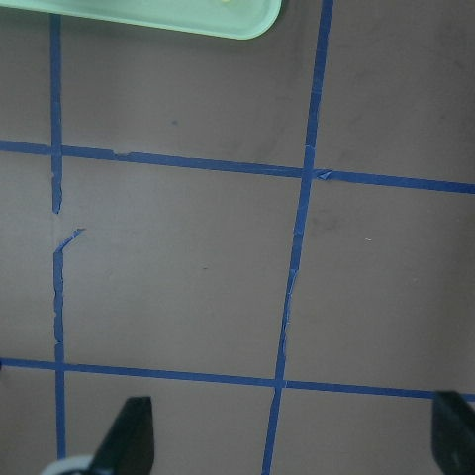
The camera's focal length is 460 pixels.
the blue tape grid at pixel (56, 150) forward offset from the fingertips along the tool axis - 289mm
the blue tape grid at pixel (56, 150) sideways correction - left by 204mm
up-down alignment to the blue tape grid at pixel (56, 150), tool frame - up by 112mm
